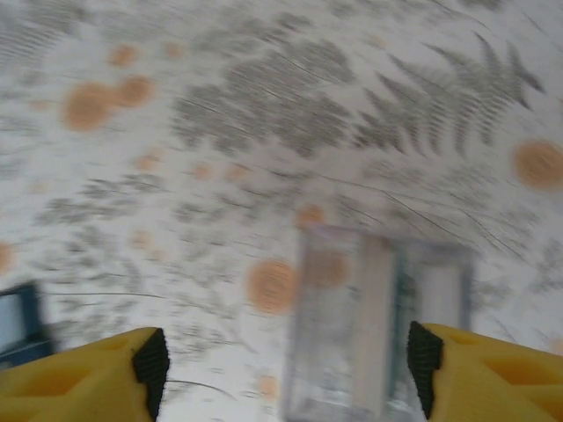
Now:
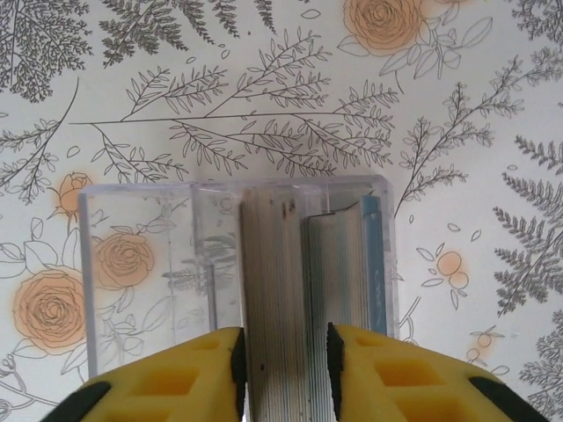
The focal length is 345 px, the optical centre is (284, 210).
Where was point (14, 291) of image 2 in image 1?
[250, 266]
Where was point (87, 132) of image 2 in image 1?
[327, 183]
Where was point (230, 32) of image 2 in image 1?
[433, 149]
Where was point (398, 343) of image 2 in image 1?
on the gripper
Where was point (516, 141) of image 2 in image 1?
out of view
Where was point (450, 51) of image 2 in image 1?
out of view
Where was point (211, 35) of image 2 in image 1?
[420, 148]
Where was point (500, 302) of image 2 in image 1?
out of view
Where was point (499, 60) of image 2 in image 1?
out of view
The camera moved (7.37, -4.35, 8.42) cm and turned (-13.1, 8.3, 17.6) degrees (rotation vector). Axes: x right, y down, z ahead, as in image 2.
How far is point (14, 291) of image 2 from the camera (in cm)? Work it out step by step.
Match in image 1: (250, 266)
Lens distortion: small
Corrected for the turn = (250, 266) rotated by (13.1, -8.3, -17.6) degrees = (207, 203)
Disparity in x = 207 - 14 = 193 px
Pixels from centre = 207 - 284 = -77 px
Depth = (focal length * move right - pixels from centre * move ahead) / disparity = (345 * 7.37 - (-77) * 8.42) / 193 = (2542.65 - (-648.34)) / 193 = 3190.99 / 193 = 16.5 cm
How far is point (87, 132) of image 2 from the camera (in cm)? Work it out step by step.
Match in image 1: (327, 183)
Lens distortion: small
Corrected for the turn = (327, 183) rotated by (13.1, -8.3, -17.6) degrees = (255, 98)
Disparity in x = 255 - 87 = 168 px
Pixels from centre = 255 - 284 = -29 px
Depth = (focal length * move right - pixels from centre * move ahead) / disparity = (345 * 7.37 - (-29) * 8.42) / 168 = (2542.65 - (-244.18)) / 168 = 2786.83 / 168 = 16.6 cm
